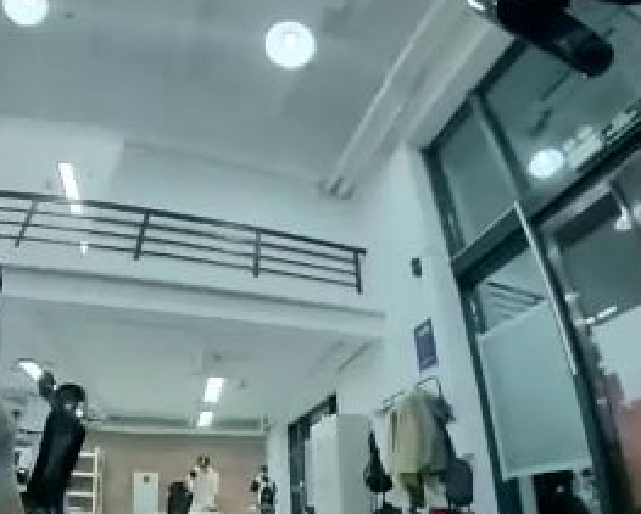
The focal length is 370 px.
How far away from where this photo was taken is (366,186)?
548.3cm

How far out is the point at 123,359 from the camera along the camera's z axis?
4.581 metres

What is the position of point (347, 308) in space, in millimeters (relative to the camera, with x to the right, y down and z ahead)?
(301, 575, 4152)

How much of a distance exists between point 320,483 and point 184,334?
2474 mm

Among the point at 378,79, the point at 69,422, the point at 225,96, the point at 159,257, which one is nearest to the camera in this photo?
the point at 69,422

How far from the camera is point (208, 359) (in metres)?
4.867

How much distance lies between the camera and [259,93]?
5209 mm

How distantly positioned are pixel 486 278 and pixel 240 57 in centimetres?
412.1

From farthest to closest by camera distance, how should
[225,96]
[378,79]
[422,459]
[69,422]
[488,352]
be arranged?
[225,96] > [378,79] > [488,352] > [422,459] > [69,422]

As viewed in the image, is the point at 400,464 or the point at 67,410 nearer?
the point at 67,410

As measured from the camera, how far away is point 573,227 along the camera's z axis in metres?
2.432

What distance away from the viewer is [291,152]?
5.538m

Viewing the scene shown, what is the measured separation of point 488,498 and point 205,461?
4.666 meters

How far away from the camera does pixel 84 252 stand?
3.762 m

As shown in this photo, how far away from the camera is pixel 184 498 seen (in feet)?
11.945

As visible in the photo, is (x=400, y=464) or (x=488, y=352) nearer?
(x=400, y=464)

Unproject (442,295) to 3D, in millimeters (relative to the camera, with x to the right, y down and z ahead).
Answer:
(1155, 344, 3367)

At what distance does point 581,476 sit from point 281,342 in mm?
3546

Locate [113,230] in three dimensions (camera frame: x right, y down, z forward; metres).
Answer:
(-2.360, -0.385, 4.058)

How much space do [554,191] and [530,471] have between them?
87.25 inches

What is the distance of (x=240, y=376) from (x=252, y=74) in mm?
4410

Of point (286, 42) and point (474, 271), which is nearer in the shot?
point (474, 271)

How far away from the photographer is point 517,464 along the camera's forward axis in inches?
91.89
